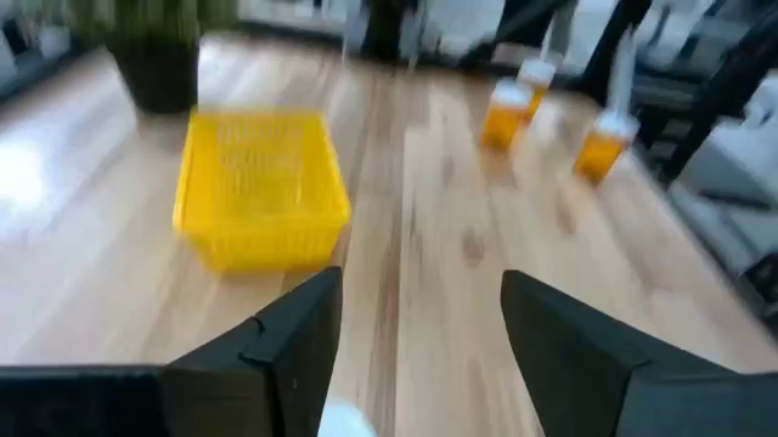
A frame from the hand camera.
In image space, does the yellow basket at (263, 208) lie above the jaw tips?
Yes.
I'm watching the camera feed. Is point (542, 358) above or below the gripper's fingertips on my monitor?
In the frame, point (542, 358) is below the gripper's fingertips.
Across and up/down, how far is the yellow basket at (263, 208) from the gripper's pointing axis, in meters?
Shift 0.124 meters to the left and 0.051 meters down.
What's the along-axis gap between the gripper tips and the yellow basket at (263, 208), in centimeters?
23.2 centimeters more.
